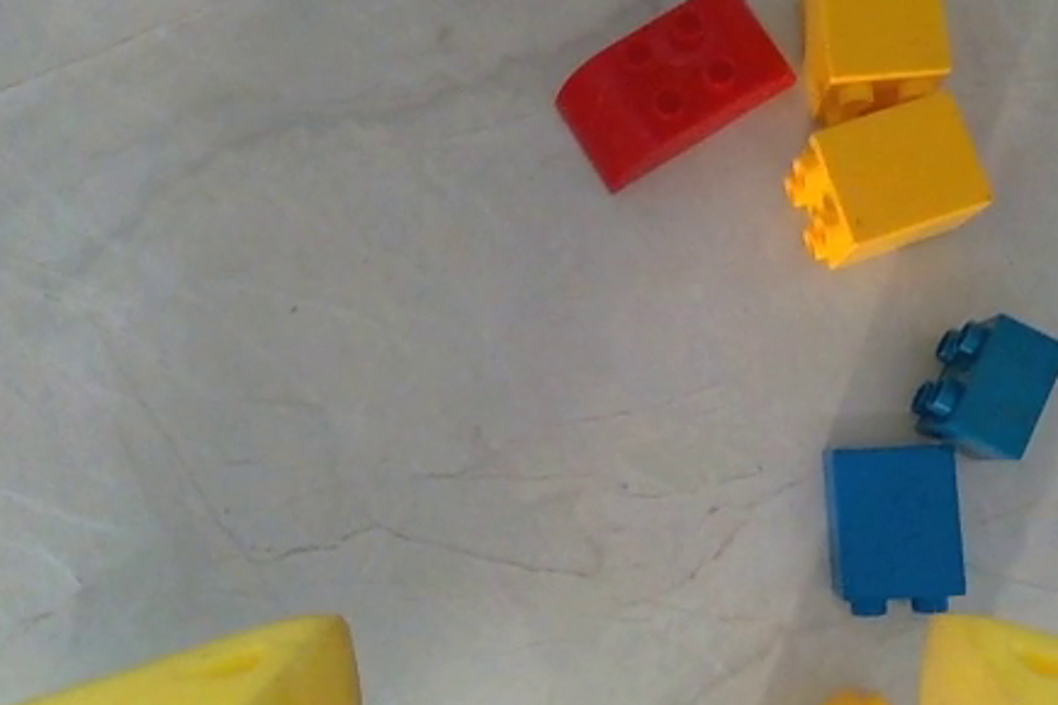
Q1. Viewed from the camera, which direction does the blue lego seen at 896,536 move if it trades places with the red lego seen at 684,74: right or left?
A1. left

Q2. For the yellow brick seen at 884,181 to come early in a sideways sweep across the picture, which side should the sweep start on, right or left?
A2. right

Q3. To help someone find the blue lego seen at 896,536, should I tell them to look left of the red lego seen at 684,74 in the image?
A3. no

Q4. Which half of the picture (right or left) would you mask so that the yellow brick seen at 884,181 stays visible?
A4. left

